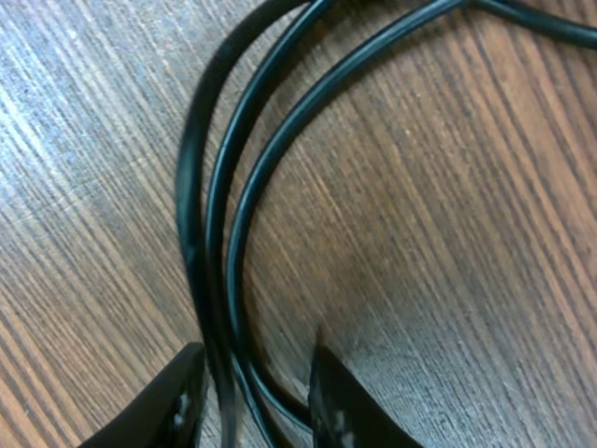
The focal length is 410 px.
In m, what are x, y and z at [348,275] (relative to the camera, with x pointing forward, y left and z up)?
(0.095, -0.011, -0.012)

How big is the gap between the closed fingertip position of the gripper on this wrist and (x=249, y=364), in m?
0.004

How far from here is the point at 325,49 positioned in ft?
0.28

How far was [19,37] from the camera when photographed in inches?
3.27

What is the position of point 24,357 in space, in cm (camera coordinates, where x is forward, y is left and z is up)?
(10.0, 7.3, -3.6)

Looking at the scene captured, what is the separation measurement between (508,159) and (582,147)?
0.58 inches

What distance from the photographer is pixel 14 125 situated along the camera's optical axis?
0.09m

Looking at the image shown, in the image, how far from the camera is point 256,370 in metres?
0.10

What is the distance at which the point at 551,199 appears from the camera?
0.09m

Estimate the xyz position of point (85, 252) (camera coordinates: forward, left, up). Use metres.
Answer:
(0.094, 0.052, -0.007)

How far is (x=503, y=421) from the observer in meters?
0.10

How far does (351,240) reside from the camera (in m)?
0.09

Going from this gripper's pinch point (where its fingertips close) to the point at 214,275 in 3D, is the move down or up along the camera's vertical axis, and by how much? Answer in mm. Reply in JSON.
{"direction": "up", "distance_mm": 22}

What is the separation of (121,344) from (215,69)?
0.233 ft

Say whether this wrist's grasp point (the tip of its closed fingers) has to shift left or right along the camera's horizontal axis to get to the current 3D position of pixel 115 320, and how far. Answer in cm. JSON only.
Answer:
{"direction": "left", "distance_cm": 3.7}

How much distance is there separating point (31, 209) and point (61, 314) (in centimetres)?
2.7

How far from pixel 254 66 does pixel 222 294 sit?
0.170 ft

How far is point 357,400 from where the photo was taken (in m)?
0.07

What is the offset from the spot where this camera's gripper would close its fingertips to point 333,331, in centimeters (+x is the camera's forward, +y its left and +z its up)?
(0.3, -1.8, 0.8)

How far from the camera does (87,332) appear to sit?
9.9cm

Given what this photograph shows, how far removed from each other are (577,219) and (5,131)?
0.13m

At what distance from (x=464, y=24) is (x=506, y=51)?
0.01 meters
